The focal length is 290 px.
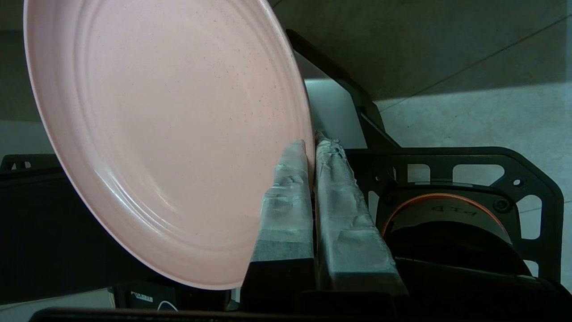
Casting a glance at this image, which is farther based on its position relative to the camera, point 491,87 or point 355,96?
point 491,87

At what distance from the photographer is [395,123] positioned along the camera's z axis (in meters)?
0.69

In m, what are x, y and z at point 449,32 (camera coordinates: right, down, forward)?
(0.325, -0.263, 0.567)

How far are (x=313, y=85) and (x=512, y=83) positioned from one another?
411mm

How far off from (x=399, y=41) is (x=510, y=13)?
192mm

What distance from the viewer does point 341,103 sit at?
0.48m

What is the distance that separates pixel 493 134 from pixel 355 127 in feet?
1.13

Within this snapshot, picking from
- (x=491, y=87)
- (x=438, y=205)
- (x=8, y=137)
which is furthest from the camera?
(x=8, y=137)

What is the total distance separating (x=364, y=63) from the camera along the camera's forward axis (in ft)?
2.17

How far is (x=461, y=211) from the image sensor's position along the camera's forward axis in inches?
7.59

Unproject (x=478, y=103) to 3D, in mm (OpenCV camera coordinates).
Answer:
(402, -127, 596)

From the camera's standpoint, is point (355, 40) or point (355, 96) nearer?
point (355, 96)

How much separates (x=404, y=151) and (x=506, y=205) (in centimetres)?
8.4

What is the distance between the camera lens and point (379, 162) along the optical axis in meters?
0.26

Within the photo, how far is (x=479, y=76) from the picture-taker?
57.6cm

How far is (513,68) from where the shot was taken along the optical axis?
1.796 ft

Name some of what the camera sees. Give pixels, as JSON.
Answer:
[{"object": "pink plate", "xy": [165, 129]}]

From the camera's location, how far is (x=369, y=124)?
0.49 metres
